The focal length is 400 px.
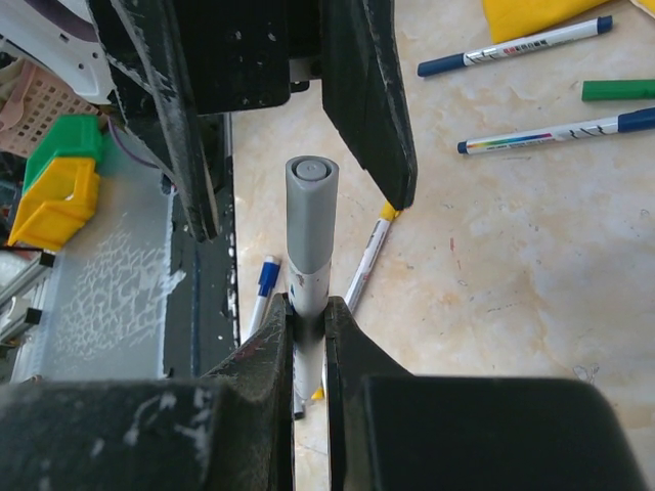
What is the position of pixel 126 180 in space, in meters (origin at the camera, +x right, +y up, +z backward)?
(-0.356, 0.121, -0.705)

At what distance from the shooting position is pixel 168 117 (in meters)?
0.09

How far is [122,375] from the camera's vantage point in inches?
19.26

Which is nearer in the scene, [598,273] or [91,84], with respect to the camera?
[598,273]

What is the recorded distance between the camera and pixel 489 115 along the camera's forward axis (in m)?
0.30

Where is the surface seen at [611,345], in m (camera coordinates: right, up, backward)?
(0.151, -0.051, -0.211)

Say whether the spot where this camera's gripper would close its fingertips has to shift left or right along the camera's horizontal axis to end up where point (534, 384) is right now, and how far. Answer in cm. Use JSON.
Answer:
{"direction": "right", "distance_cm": 2.2}

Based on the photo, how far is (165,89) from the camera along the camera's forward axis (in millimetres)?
88

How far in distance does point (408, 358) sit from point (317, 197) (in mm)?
218

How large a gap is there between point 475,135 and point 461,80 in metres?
0.06

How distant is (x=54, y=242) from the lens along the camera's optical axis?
76.9cm

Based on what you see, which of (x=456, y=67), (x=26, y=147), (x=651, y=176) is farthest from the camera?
(x=26, y=147)

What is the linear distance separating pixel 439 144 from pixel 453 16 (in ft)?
0.44

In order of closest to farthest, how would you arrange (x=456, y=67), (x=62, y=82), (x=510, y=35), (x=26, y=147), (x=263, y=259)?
1. (x=510, y=35)
2. (x=456, y=67)
3. (x=263, y=259)
4. (x=62, y=82)
5. (x=26, y=147)

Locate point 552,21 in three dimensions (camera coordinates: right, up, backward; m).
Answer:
(0.162, 0.164, -0.286)

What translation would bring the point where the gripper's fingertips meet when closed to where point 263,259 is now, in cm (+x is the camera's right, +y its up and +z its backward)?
(-6.2, 0.9, -26.2)

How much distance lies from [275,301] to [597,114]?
251 mm

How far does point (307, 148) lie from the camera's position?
428mm

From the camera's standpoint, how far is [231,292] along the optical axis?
423 mm

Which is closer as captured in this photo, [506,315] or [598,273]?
[598,273]

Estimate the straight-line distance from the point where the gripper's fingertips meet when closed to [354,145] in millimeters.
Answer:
61

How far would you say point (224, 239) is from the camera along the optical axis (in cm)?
46.2

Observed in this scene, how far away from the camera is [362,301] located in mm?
319

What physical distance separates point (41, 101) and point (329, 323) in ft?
3.15

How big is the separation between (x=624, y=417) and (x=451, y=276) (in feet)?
0.40

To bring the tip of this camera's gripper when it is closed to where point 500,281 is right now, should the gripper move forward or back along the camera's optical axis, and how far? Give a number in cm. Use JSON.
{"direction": "forward", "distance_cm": 10.9}

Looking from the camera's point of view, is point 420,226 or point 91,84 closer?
point 420,226
